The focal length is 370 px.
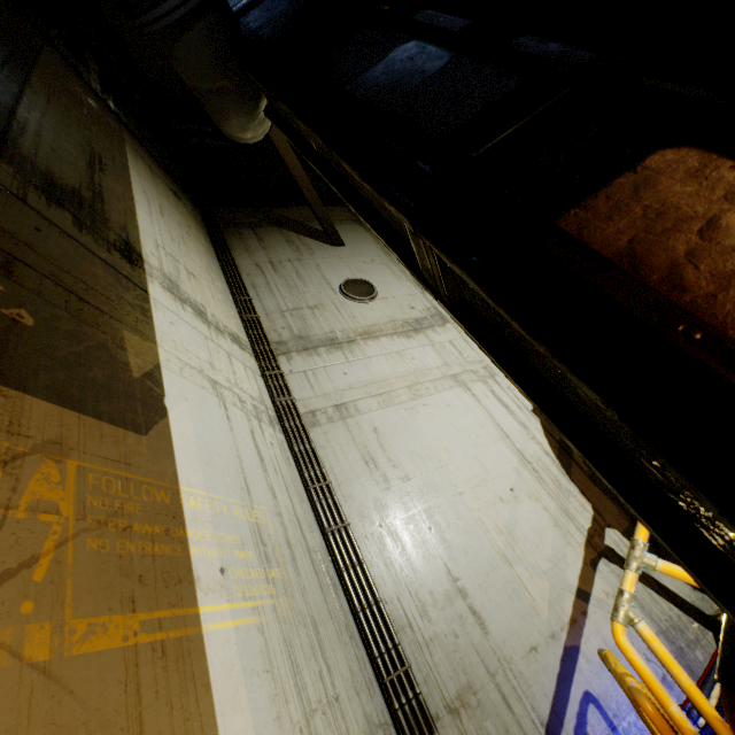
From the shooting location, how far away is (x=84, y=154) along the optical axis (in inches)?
187

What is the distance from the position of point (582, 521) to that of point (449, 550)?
203 cm

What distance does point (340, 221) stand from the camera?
10148 millimetres

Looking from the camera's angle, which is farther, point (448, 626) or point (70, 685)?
point (448, 626)

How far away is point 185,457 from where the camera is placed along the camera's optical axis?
288 centimetres

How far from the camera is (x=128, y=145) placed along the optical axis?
688cm

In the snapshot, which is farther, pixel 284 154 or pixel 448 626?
pixel 284 154

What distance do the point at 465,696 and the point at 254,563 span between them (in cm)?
247

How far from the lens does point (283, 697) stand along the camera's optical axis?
231cm

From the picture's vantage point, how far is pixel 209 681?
1.94m

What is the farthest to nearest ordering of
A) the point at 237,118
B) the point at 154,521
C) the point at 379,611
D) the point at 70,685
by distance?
the point at 379,611
the point at 237,118
the point at 154,521
the point at 70,685

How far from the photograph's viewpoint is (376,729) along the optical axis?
2945mm

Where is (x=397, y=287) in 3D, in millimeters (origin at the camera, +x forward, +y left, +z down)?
(8281, -686, -1799)

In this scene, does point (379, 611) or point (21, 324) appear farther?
point (379, 611)

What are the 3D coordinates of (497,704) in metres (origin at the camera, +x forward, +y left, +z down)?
(3.46, -1.23, 3.17)

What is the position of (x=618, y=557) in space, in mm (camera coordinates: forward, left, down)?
(4707, -3214, 2434)

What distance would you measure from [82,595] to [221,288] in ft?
18.7

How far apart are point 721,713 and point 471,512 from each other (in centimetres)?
289

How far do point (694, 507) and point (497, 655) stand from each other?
13.1 feet

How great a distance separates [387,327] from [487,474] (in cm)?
330

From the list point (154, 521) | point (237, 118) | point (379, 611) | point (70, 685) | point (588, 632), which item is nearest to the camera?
point (70, 685)

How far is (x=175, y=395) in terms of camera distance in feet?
10.7

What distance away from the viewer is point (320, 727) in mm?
2441
